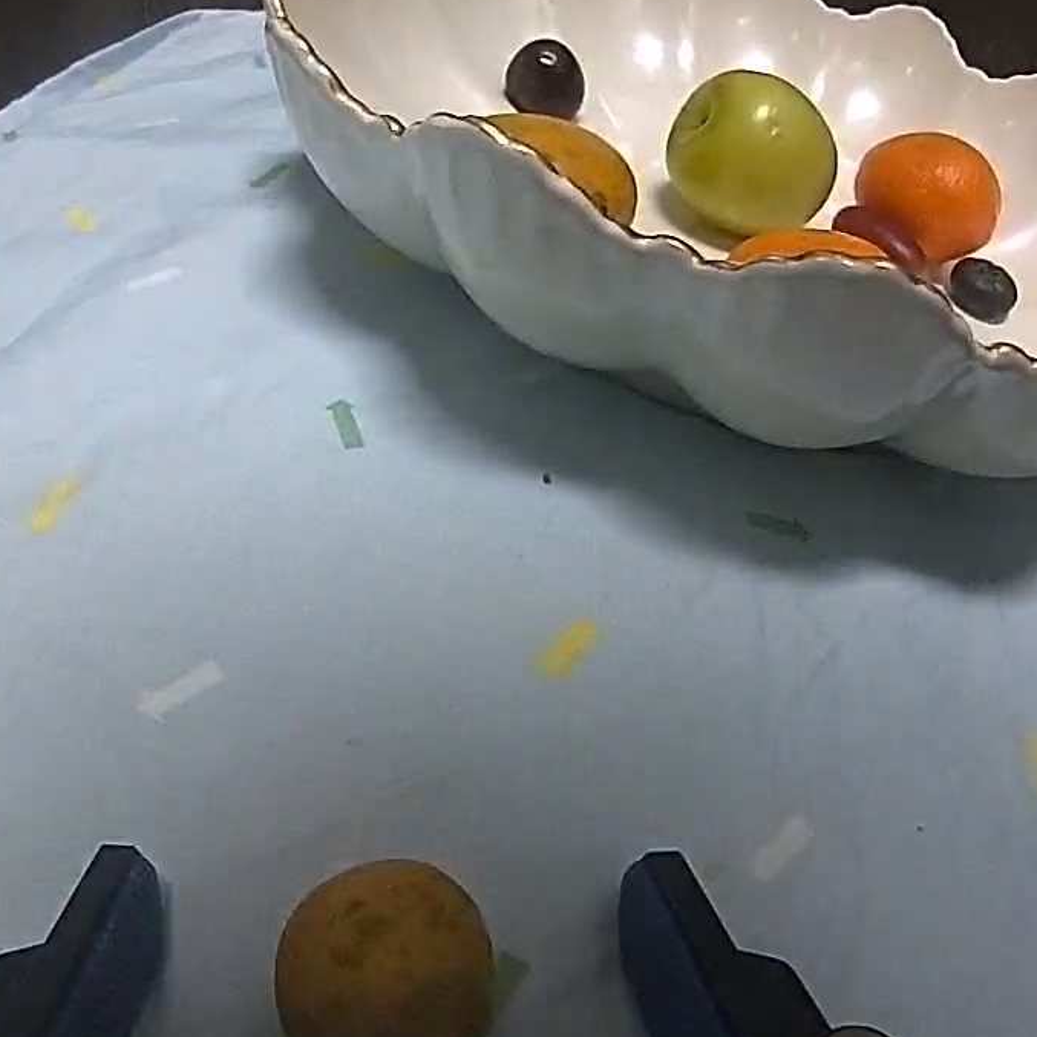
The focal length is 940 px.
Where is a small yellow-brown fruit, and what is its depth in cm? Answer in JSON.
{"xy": [380, 978], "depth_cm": 9.5}
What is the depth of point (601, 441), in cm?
18.8
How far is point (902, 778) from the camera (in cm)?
13.9
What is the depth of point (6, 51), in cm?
40.8
